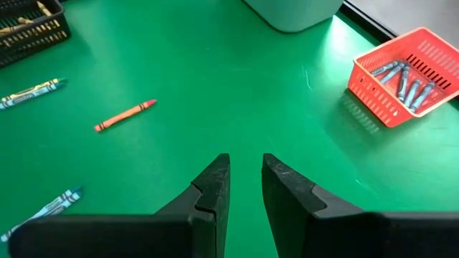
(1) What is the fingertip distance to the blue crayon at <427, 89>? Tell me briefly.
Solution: About 397mm from the blue crayon at <427, 89>.
